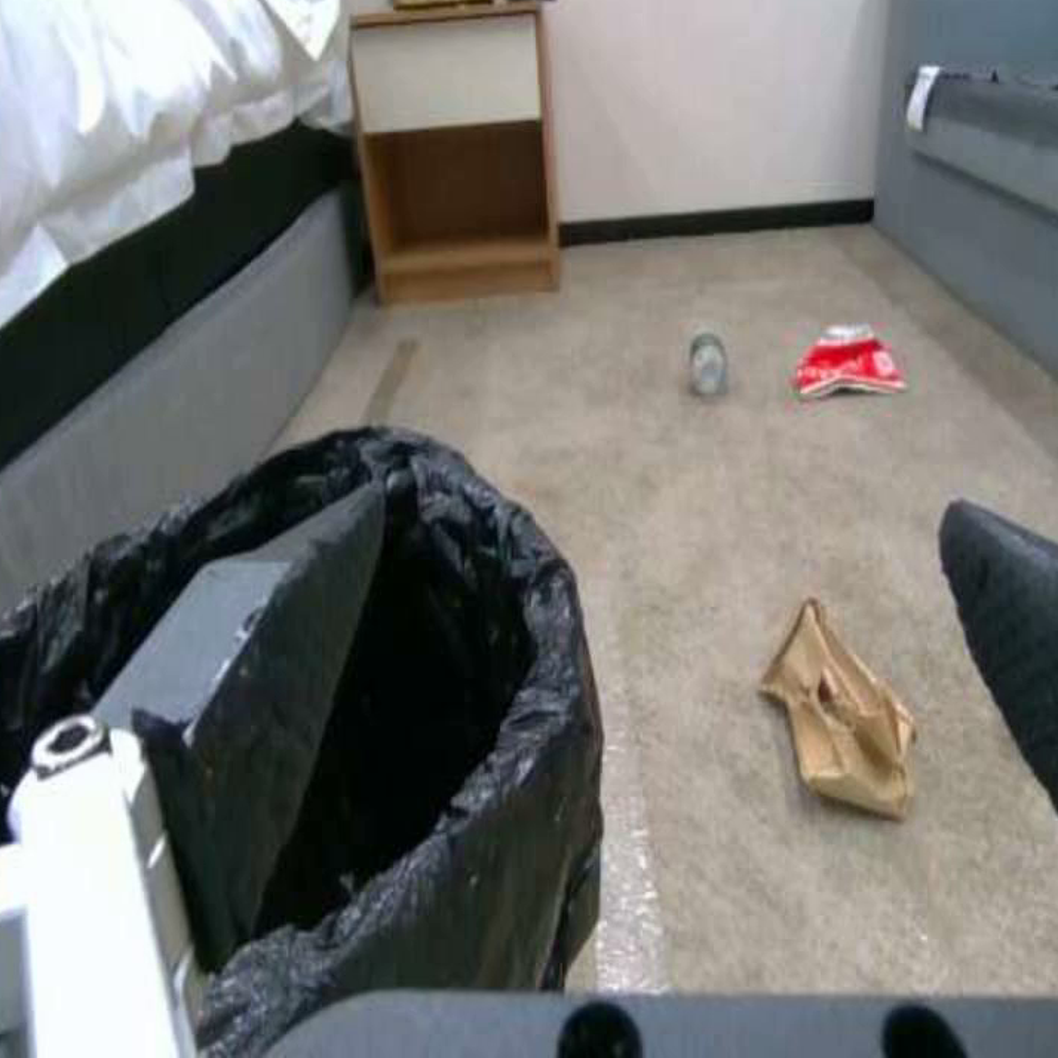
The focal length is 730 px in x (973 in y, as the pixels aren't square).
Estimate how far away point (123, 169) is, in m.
0.732
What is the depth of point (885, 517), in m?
0.894
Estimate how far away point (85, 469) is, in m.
0.728
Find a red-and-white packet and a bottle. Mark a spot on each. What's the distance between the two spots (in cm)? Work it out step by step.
Red-and-white packet: at (846, 358), depth ≈ 116.4 cm
Bottle: at (708, 350), depth ≈ 115.7 cm
Difference across the image ≈ 22.3 cm
Depth difference = 116.4 − 115.7 = 0.7 cm
Total distance = √(difference across the image² + depth difference²) = √(22.3² + 0.7²) = 22.3 cm
